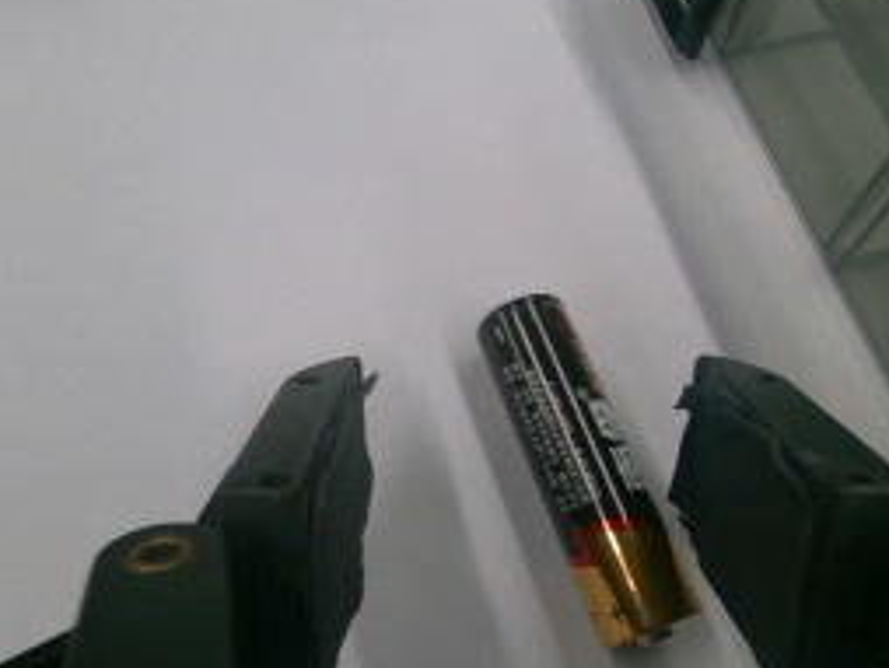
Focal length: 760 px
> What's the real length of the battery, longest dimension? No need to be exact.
About 5 cm.
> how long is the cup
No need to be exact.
I can't spot any cup.
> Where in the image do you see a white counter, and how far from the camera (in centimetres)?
column 176, row 211, 13 cm
